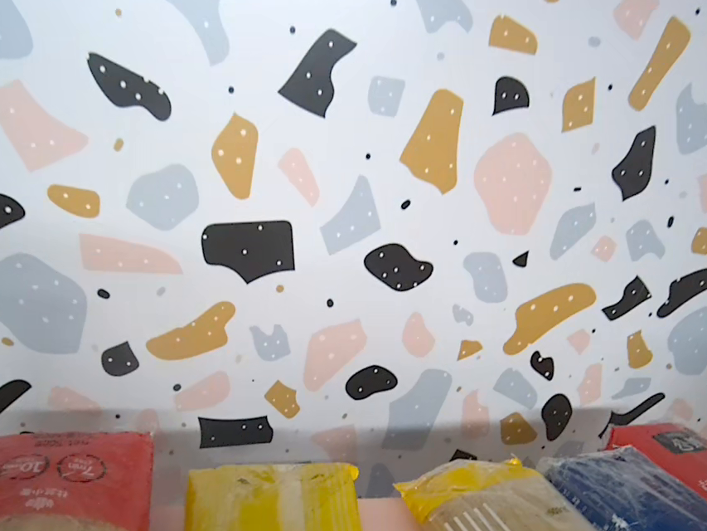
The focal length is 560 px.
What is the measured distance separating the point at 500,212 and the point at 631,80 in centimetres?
10.8

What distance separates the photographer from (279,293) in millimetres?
359

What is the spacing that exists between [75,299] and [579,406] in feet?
1.30

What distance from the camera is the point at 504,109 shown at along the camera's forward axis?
37.4cm

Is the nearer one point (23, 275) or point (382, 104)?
point (23, 275)

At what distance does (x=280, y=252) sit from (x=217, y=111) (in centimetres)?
8.3

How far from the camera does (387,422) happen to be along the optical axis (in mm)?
418

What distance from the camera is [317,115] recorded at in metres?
0.34

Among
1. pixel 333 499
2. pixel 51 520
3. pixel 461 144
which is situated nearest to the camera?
pixel 51 520

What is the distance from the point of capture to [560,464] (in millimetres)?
313

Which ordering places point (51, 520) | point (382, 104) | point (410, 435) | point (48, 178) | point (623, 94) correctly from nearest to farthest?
point (51, 520), point (48, 178), point (382, 104), point (623, 94), point (410, 435)

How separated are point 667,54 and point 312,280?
10.23 inches

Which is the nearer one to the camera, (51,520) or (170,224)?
(51,520)

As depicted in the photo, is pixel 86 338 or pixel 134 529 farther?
pixel 86 338

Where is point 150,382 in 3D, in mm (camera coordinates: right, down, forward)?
(-133, 71, 347)

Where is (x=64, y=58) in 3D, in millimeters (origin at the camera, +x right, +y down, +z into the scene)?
(-144, -94, 285)

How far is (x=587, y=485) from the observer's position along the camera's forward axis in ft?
0.98

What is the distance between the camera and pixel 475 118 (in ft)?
1.21

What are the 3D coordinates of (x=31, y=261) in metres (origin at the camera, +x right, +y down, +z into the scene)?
(-0.181, -0.002, 0.303)

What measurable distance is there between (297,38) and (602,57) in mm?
192

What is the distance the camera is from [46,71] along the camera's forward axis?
284 mm

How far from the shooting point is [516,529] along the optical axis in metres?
0.26

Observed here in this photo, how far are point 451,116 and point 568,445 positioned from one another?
11.37 inches
